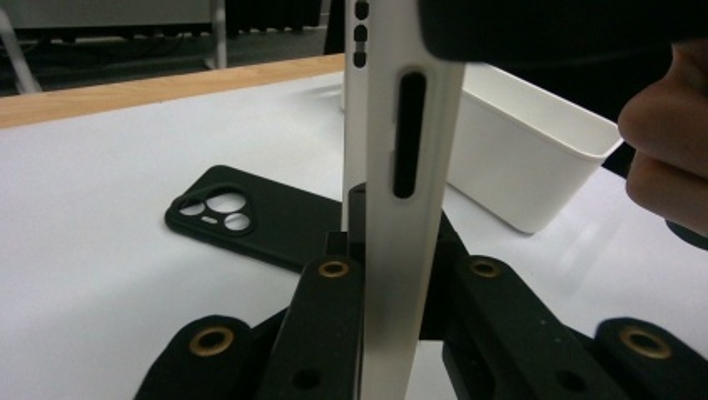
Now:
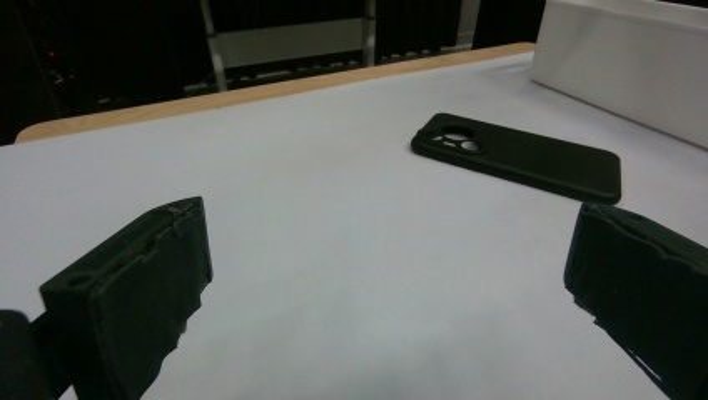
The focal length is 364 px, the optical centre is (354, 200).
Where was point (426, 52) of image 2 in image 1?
[288, 29]
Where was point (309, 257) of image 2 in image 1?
out of view
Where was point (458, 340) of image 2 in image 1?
out of view
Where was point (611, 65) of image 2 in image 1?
hidden
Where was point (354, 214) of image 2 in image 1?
[39, 355]
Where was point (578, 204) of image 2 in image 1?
hidden
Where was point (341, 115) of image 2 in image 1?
[85, 166]
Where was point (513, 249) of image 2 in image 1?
hidden
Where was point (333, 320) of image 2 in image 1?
out of view
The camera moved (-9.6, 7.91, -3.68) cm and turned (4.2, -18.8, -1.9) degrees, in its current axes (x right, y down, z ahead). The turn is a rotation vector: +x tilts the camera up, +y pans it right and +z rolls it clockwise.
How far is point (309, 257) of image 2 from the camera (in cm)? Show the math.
Same point in image 1: out of view, so can't triangulate
Depth ≈ 22.2 cm
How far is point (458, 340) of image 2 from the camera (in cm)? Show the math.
Same point in image 1: out of view, so can't triangulate
Depth ≈ 17.9 cm
